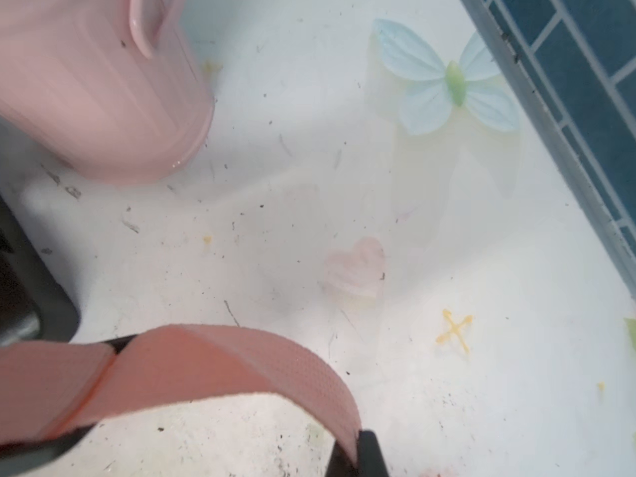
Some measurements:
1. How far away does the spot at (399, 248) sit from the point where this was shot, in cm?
The spot at (399, 248) sits about 20.4 cm away.
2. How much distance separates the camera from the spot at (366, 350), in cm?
It's 18.8 cm away.
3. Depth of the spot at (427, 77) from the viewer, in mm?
The spot at (427, 77) sits about 235 mm away.
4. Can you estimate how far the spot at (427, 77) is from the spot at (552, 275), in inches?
~6.0 in
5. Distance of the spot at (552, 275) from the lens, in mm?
206 mm from the camera.
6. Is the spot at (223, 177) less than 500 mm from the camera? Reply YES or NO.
YES
